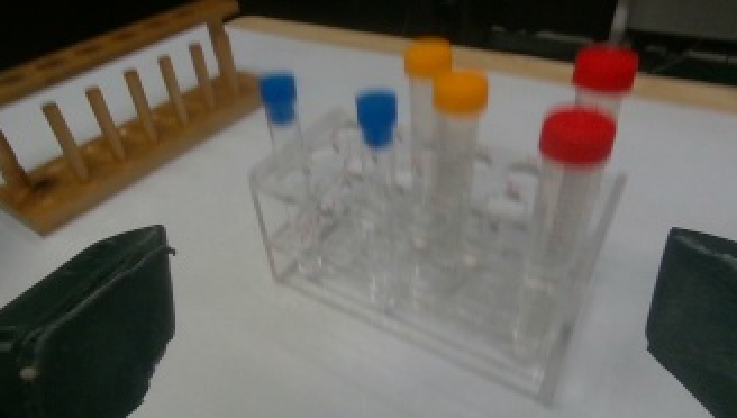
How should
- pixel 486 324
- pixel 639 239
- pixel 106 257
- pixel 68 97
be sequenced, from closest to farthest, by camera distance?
pixel 106 257, pixel 486 324, pixel 639 239, pixel 68 97

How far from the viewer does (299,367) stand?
231mm

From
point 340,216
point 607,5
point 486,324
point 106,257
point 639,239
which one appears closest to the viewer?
point 106,257

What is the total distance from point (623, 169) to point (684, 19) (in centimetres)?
150.3

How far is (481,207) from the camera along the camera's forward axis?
20.9 cm

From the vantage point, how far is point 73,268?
0.226 ft

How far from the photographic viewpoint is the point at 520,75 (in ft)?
1.700

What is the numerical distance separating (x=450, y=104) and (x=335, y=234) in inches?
3.38

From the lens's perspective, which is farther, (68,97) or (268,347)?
(68,97)

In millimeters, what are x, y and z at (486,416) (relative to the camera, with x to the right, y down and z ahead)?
(50, 88, 206)

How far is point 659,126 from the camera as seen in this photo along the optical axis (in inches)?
15.01

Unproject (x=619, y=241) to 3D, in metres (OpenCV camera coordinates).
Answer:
(0.145, 0.019, 0.285)

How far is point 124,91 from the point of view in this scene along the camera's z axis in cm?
51.0

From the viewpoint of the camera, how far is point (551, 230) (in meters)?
0.164

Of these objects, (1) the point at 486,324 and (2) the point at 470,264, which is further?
(1) the point at 486,324

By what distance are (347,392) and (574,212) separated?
12.8 cm

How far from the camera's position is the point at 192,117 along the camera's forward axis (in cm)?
41.2

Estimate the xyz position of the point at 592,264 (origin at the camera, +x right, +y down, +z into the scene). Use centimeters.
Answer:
(7.9, 2.0, 17.4)

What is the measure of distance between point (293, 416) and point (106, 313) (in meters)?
0.164

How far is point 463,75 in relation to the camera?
0.189 metres

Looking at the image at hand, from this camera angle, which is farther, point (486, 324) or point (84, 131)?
point (84, 131)

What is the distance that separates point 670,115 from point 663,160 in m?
0.070

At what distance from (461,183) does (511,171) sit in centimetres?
3.1
